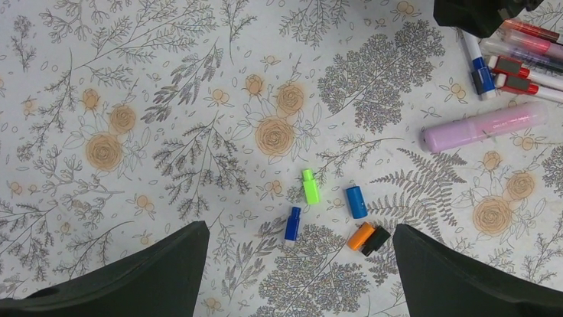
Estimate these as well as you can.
Compute the lateral displacement of the orange cap seen at (365,231) from the center of the fingertips. A rough figure will do.
From here, 0.06m to the right.
Is the blue cap seen at (353,191) positioned less than 0.27m from the arm's fingertips?
yes
How far away does the orange cap seen at (365,231) sit from the point where this was shot? A rough figure will do.
Around 0.33m.
